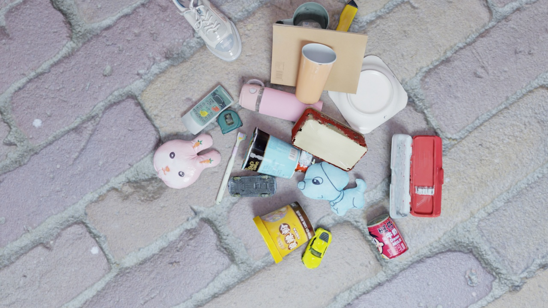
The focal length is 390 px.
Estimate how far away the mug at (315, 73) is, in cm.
89.3
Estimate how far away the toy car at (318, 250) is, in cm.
96.4
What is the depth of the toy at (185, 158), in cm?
96.9
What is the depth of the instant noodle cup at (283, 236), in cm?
92.9
